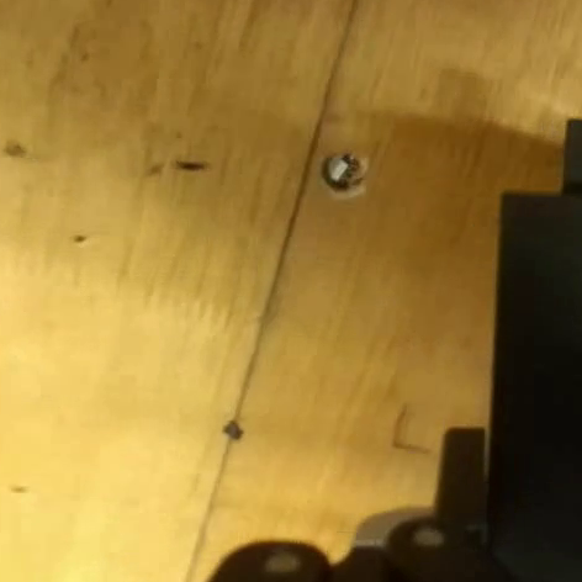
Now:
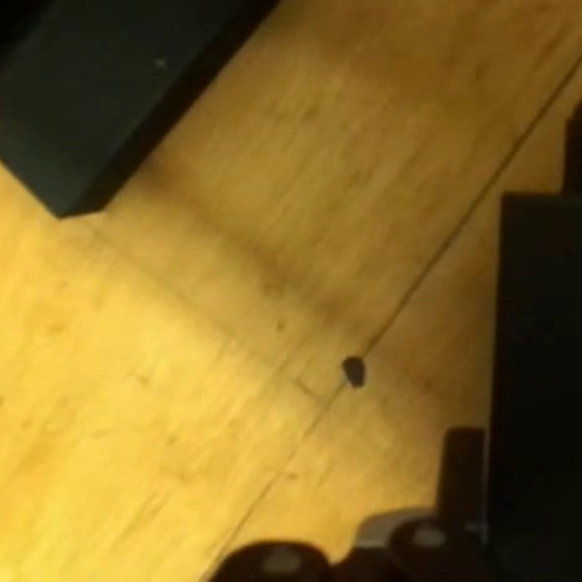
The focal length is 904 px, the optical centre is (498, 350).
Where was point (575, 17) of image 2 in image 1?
out of view
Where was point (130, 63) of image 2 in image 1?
out of view
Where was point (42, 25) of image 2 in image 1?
out of view
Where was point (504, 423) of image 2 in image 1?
on the gripper
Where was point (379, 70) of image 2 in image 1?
out of view
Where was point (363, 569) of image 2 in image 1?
on the gripper
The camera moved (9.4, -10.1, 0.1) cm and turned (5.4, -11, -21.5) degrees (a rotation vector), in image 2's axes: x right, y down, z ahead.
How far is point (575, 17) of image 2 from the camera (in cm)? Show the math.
Same point in image 1: out of view, so can't triangulate
Depth by eye ≈ 16.5 cm
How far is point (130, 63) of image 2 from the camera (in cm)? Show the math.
Same point in image 1: out of view, so can't triangulate
Depth by eye ≈ 16.5 cm
